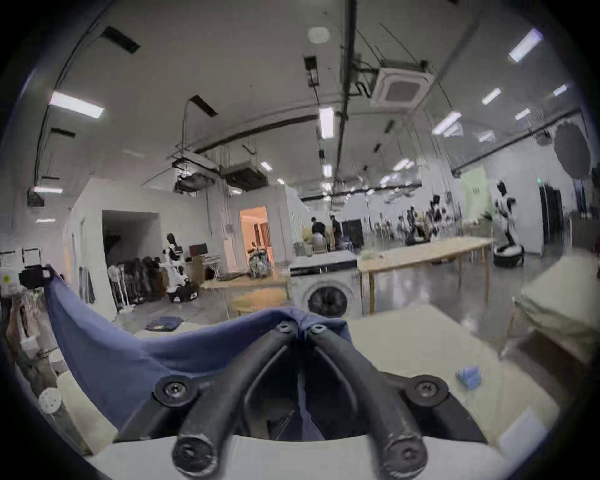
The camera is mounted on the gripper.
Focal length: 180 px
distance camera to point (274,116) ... 4.87 meters
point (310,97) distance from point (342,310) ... 5.80 meters
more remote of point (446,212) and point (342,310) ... Point (446,212)
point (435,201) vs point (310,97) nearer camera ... Point (435,201)
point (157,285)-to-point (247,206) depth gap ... 2.95 meters
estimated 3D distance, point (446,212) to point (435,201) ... 0.39 meters
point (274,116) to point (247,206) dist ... 3.50 meters
